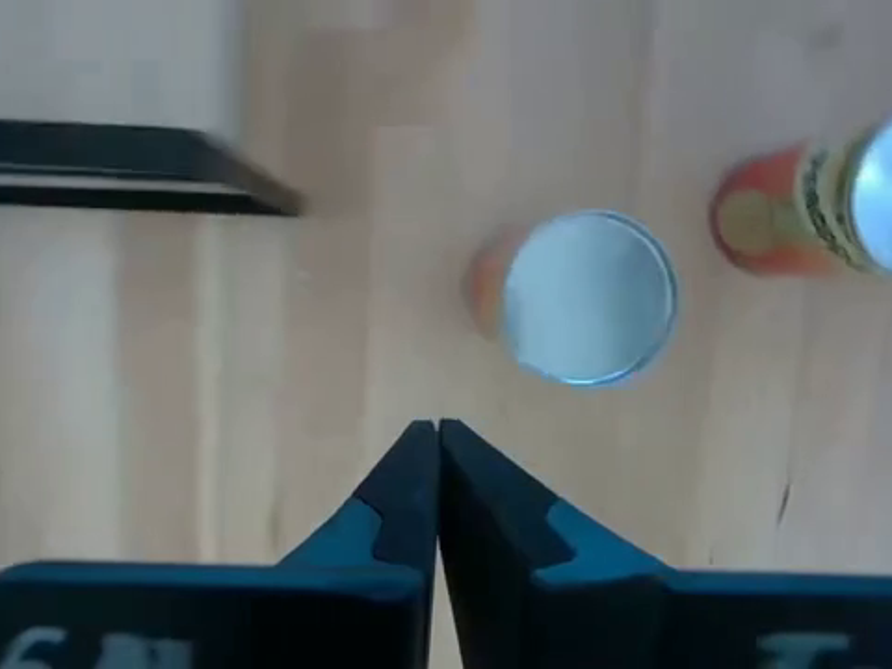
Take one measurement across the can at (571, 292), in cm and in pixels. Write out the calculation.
Actual size ~ 6.3 cm
Edge pixels: (557, 218), (589, 385)
Size in pixels = sqrt((589 - 557)**2 + (385 - 218)**2) = 170 px
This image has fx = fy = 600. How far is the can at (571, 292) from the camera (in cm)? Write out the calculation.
Depth = focal length * actual size / size in pixels = 600 * 6.3 / 170 = 22.2 cm
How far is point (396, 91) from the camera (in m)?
0.314
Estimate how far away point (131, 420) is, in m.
0.341
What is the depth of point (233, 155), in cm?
18.2
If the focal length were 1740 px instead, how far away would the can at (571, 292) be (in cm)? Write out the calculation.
Depth = focal length * actual size / size in pixels = 1740 * 6.3 / 170 = 64.5 cm
